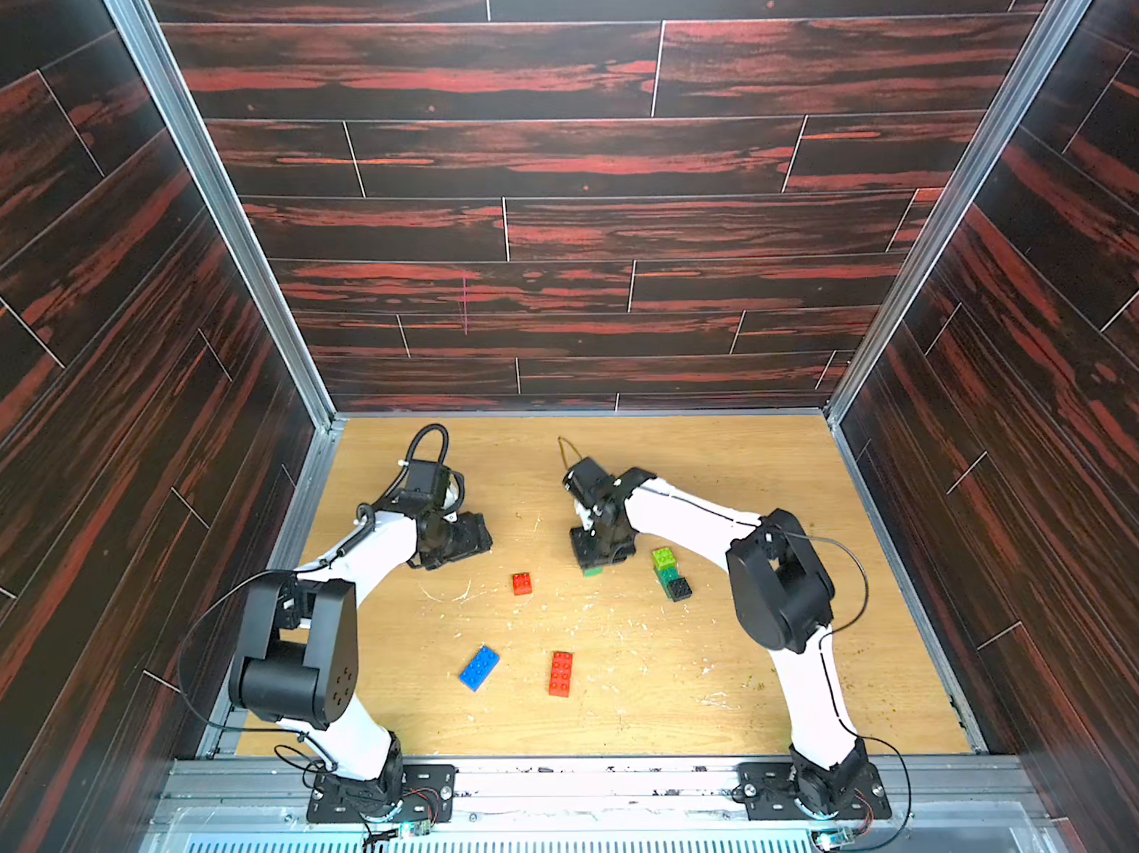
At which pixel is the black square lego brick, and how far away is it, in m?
(679, 589), 0.916 m
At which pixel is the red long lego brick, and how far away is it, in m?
(560, 684), 0.834 m
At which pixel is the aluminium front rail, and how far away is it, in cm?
(218, 805), 74.7 cm
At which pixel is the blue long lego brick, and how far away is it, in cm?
(483, 662), 85.2 cm
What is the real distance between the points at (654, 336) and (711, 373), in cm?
17.4
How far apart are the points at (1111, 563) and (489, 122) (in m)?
0.99
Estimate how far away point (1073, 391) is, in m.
0.68
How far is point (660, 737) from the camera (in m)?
0.81
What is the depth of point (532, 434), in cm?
119.0
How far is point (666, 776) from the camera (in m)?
0.78
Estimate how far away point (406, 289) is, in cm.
98.9
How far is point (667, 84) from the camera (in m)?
0.74
